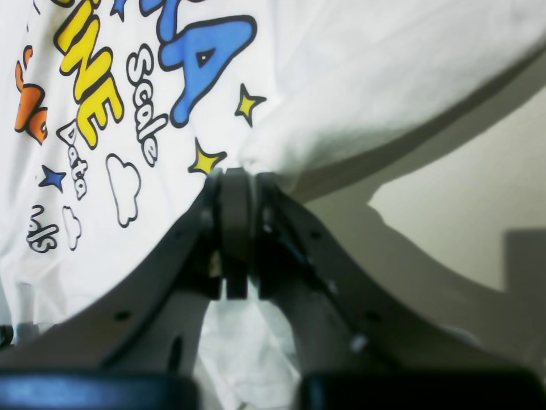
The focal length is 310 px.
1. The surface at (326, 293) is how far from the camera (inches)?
2.6 in
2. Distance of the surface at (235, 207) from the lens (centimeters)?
9.5 cm
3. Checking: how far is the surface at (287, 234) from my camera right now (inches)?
3.3 in
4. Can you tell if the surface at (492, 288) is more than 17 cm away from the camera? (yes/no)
no
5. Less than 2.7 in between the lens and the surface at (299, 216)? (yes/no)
no
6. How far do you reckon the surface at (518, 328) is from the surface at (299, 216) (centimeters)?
9.3 cm
